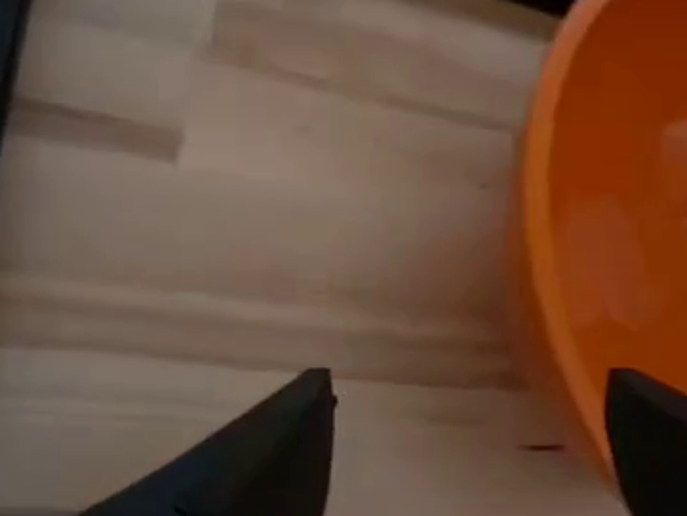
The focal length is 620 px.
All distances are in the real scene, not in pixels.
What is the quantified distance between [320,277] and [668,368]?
0.473 feet

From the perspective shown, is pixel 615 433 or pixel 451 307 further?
pixel 451 307

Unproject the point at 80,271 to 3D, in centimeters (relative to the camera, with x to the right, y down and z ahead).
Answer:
(-8.4, 0.5, 21.2)

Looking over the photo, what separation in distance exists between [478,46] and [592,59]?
0.257ft

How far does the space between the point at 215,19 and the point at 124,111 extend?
0.05m

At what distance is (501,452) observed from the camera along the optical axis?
0.23 m

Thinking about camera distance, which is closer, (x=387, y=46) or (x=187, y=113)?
(x=187, y=113)

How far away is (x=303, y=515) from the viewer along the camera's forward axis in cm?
8.5

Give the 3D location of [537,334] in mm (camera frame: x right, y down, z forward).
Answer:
(49, 19, 151)

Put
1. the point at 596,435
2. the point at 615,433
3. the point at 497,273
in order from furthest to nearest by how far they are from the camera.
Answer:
1. the point at 497,273
2. the point at 596,435
3. the point at 615,433

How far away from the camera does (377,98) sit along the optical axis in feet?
0.83

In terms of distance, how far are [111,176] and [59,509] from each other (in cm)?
10.7

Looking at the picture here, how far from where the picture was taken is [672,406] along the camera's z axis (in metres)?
0.08

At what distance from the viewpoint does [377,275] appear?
9.29 inches

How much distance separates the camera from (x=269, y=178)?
23.4cm

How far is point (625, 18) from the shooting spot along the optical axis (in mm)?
197

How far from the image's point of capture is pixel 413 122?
0.25m

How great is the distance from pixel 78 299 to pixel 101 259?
0.01 metres

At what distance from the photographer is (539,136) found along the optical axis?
0.16 m

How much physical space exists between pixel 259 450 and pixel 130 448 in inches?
5.84

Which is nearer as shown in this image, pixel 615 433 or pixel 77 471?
pixel 615 433

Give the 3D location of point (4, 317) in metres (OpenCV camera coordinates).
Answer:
(-0.103, 0.019, 0.204)

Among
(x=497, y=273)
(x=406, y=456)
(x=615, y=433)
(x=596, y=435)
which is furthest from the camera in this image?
(x=497, y=273)
